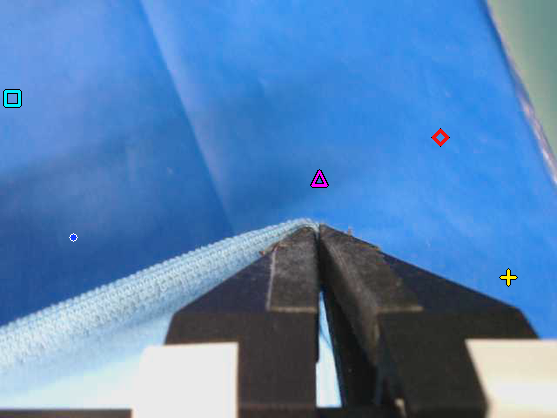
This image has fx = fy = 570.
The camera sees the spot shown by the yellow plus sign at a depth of 11.3 inches.
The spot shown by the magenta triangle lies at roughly 11.0 inches from the camera.
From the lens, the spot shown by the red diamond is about 11.6 inches away.
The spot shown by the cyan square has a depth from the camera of 10.1 inches.
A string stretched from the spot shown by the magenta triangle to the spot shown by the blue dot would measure 4.7 inches.
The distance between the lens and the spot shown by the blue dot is 9.9 inches.
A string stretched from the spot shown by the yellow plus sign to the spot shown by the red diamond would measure 3.1 inches.
